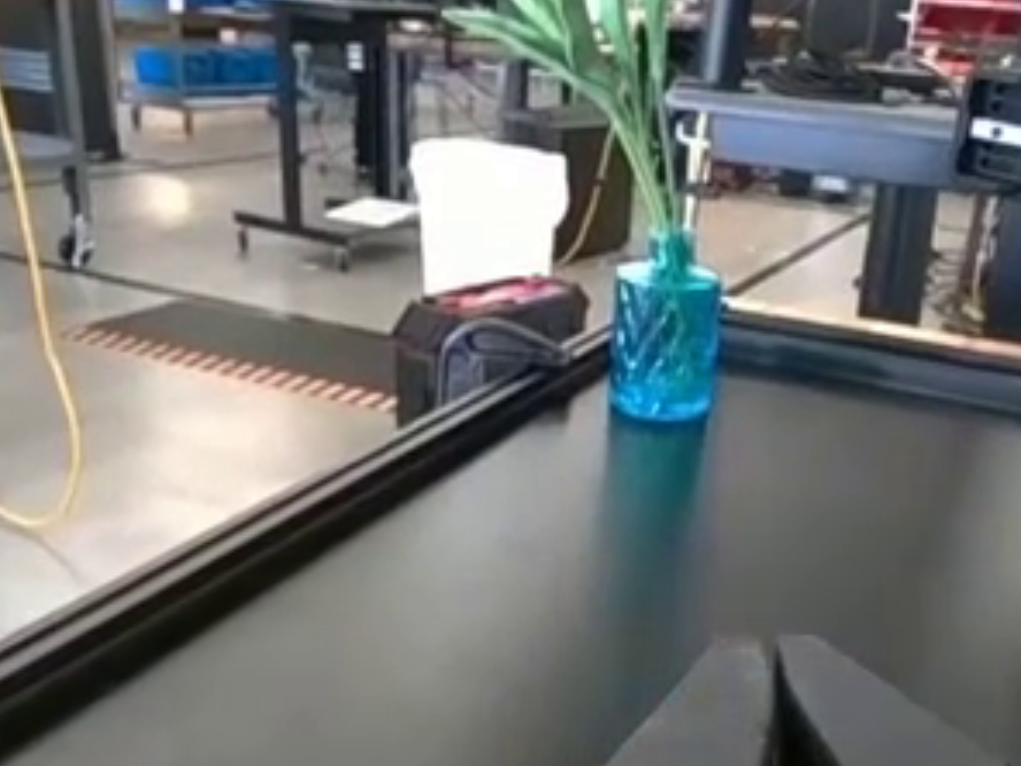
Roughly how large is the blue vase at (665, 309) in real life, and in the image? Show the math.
True span ≈ 10.8 cm
Edges: (665, 236), (665, 422)
Apparent span = 422 - 236 = 186 px
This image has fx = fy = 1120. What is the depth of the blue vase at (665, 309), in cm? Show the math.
Distance from the camera = focal length · true span / apparent span = 1120 · 10.8 / 186 = 65.0 cm
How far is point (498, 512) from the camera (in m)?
0.534
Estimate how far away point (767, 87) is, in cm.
116.9
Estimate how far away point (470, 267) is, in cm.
319.1
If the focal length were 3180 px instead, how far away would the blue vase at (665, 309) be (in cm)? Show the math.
Distance from the camera = focal length · true span / apparent span = 3180 · 10.8 / 186 = 184.6 cm
